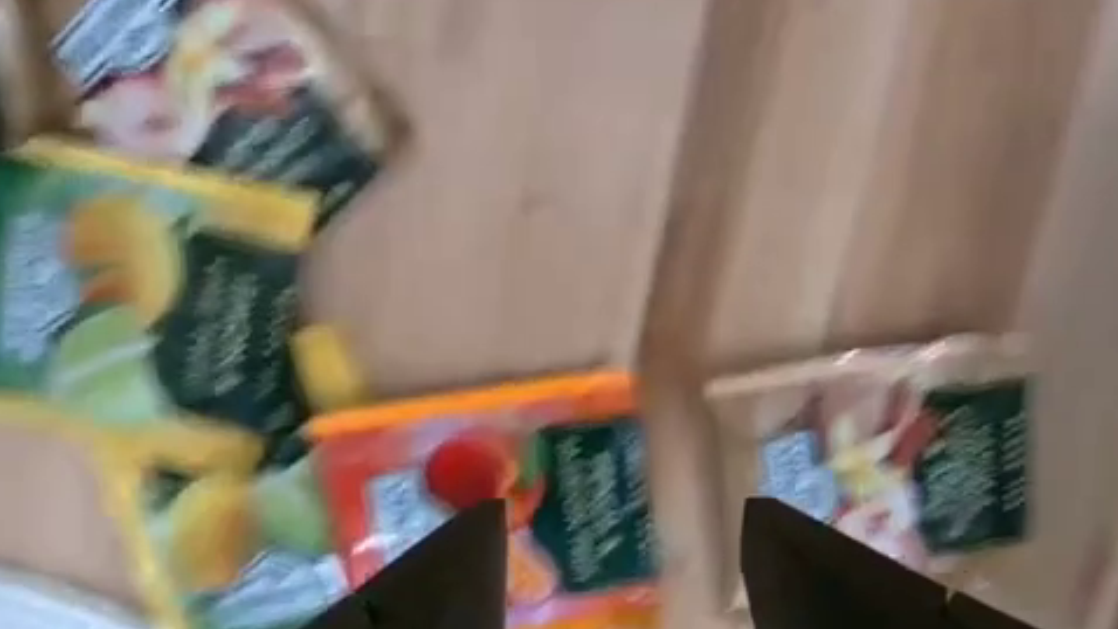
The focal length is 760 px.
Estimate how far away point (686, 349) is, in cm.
17.9
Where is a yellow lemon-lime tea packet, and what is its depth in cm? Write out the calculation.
Location: (134, 281)
Endpoints: (114, 445), (173, 169)
Span in the image = √((173 − 114)² + (445 − 169)²) = 282 px
Physical span ≈ 6.4 cm
Depth = focal length × physical span / span in the image = 760 × 6.4 / 282 = 17.2 cm
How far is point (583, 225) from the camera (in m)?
0.17
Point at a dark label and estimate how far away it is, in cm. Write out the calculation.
Location: (590, 524)
Endpoints: (582, 427), (597, 590)
Span in the image = √((597 − 582)² + (590 − 427)²) = 164 px
Physical span ≈ 4.0 cm
Depth = focal length × physical span / span in the image = 760 × 4.0 / 164 = 18.5 cm
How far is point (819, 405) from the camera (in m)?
0.18
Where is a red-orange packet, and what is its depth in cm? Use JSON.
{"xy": [534, 443], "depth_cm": 17.8}
